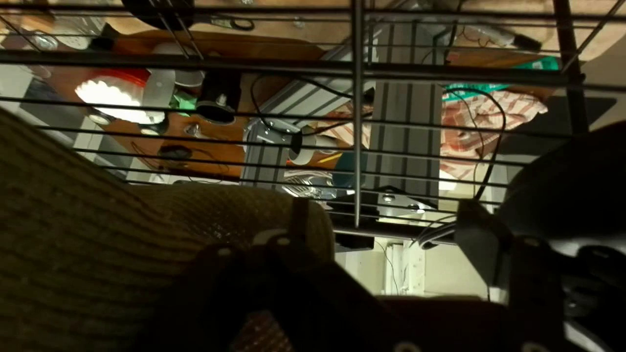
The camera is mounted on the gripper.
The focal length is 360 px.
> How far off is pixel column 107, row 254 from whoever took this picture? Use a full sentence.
The image puts pixel column 107, row 254 at a depth of 4.2 in.
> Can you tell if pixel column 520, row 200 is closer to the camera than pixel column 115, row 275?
No
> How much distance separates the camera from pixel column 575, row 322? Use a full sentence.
The distance between the camera and pixel column 575, row 322 comes out to 4.6 in.
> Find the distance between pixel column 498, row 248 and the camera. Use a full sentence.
The camera sees pixel column 498, row 248 at a depth of 5.0 in.
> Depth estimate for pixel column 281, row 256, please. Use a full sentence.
Looking through the camera, pixel column 281, row 256 is about 4.4 in away.
